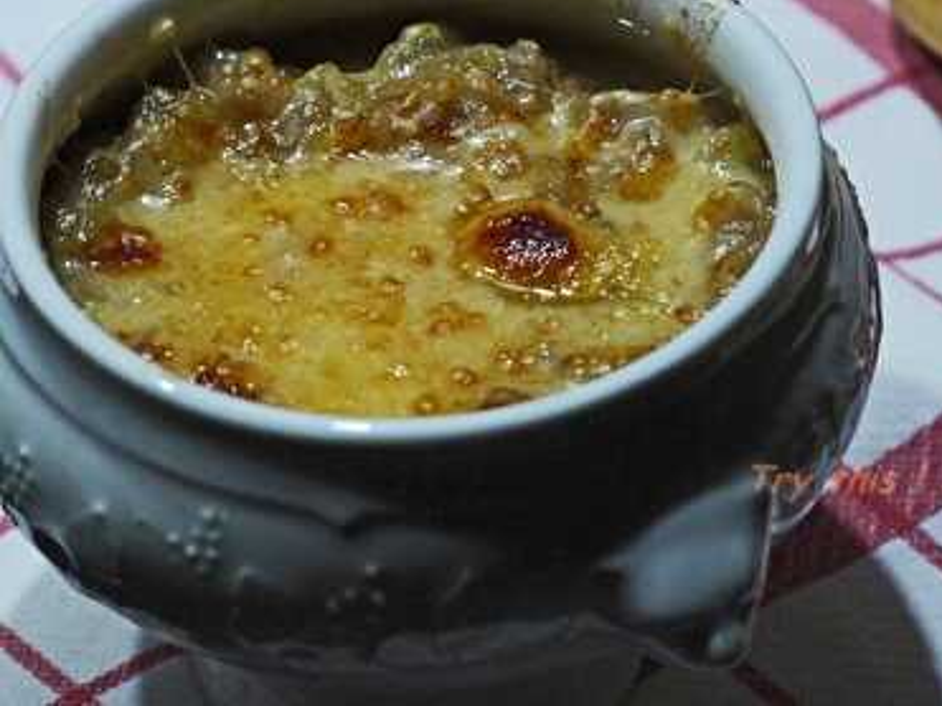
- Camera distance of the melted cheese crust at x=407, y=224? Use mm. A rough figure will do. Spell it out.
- Five hundred millimetres
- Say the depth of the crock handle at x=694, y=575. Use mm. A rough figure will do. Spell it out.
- Four hundred fifty-four millimetres
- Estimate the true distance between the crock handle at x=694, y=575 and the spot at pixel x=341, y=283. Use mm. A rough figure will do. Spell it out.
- Sixty-nine millimetres
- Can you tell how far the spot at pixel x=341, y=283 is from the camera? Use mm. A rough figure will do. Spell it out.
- Four hundred eighty-eight millimetres
